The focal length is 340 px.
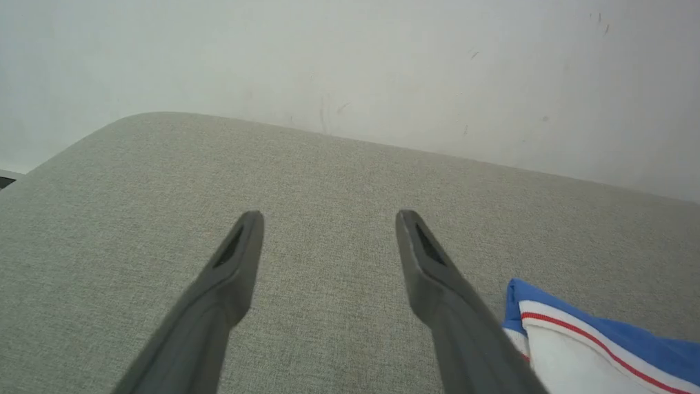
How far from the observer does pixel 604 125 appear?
1.921ft

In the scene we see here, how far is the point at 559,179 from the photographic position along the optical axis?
18.95 inches

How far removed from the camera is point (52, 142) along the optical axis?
0.767 meters

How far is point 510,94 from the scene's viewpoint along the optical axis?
0.574 m

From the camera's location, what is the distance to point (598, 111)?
571mm

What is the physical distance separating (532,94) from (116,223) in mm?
615

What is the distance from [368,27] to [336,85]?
0.370ft

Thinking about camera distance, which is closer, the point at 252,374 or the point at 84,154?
the point at 252,374

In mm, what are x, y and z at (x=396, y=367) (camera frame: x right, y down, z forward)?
(30, 108, 226)

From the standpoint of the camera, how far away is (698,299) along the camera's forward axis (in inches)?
12.00

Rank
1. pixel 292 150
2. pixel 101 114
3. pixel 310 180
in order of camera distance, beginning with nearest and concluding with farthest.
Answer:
pixel 310 180
pixel 292 150
pixel 101 114

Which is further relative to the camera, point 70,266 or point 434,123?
point 434,123

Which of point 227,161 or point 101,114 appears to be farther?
point 101,114

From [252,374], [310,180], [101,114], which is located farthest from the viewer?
[101,114]

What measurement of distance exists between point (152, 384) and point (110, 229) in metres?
0.294

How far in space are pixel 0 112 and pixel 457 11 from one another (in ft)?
3.329

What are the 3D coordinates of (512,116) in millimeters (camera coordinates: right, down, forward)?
(286, -141, 597)

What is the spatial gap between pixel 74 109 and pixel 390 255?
2.599 feet

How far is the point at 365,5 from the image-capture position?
1.702 ft

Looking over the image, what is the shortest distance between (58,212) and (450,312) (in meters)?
0.372

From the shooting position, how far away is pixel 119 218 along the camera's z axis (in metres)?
0.303

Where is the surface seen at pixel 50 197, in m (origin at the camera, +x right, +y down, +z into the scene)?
(-0.297, 0.001, 0.325)

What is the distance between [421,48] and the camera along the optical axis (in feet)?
1.796
